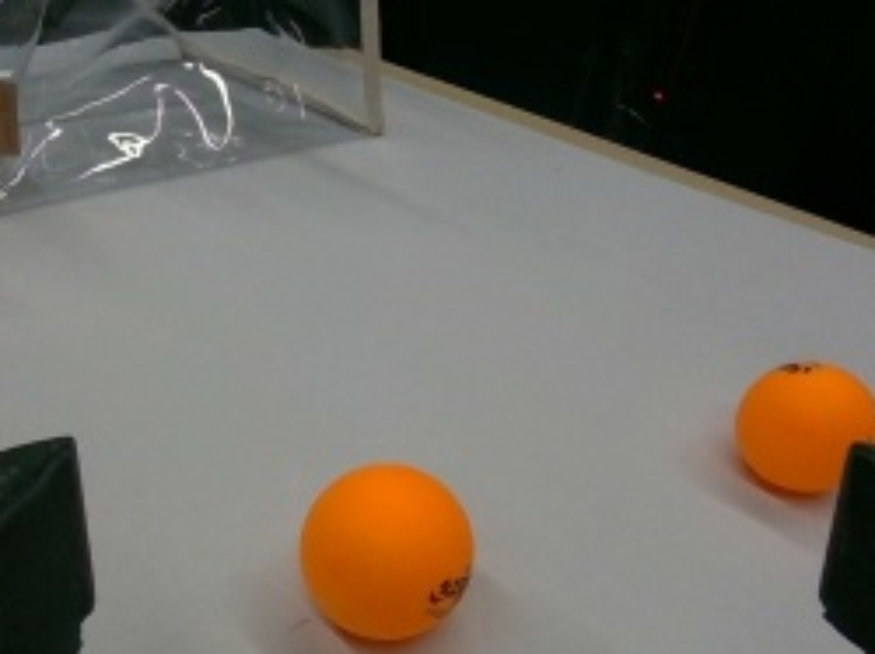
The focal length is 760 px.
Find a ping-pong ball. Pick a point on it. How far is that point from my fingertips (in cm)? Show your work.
Where the fingertips would meet: at (451, 463), depth ≈ 11.2 cm
Ping-pong ball: at (390, 533), depth ≈ 16.1 cm
Forward = object depth - fingertip depth = 16.1 - 11.2 = 4.9 cm
Right of the fingertips ≈ -0.9 cm
Down from the fingertips ≈ 1.8 cm
Total distance = √(forward² + right² + down²) = √(4.9² + (-0.9)² + 1.8²) = 5.3 cm
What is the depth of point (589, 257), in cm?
36.3
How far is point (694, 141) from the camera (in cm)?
187.1
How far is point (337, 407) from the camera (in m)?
0.252
